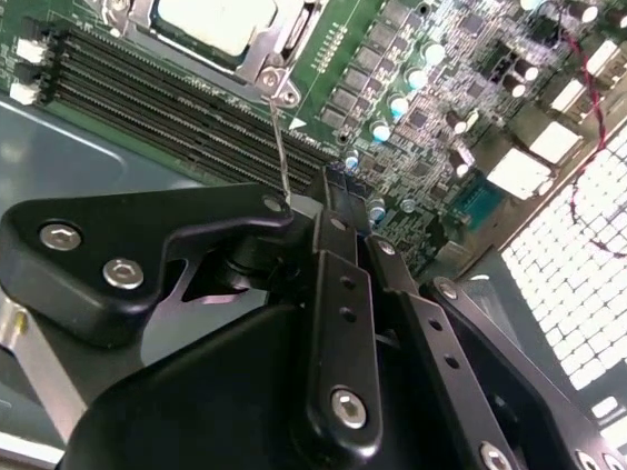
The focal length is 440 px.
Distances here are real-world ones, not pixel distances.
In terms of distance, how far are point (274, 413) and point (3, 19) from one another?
0.21m

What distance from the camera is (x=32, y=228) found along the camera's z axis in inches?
2.75

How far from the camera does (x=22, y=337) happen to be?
7.1 centimetres

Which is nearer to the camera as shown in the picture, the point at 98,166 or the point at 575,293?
the point at 575,293

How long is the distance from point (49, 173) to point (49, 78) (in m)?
0.05

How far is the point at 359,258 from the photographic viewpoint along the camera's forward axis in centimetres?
12.2

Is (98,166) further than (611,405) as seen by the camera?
Yes

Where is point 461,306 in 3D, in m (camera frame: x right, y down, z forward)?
(0.038, 0.018, 0.113)

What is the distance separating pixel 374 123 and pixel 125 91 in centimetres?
11.8

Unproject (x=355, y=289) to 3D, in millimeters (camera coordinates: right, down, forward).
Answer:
(9, 11, 92)

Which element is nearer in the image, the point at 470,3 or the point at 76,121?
the point at 470,3

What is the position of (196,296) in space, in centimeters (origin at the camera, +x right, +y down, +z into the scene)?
(-2.7, 1.4, 10.3)

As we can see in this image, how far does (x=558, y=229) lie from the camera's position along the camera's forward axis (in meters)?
0.18

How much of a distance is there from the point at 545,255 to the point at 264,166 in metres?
0.13

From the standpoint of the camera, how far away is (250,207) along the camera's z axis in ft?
0.35

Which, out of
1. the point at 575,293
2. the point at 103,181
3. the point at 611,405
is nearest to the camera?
the point at 611,405

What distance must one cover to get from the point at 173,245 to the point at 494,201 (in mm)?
180

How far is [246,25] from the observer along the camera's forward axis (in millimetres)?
179

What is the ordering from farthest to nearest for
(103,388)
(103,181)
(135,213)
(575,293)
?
(103,181) > (575,293) > (135,213) > (103,388)

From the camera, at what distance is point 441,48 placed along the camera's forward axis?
183 millimetres

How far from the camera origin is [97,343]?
0.227 ft

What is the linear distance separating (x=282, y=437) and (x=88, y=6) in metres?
0.20

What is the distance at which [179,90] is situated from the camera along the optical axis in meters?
0.20
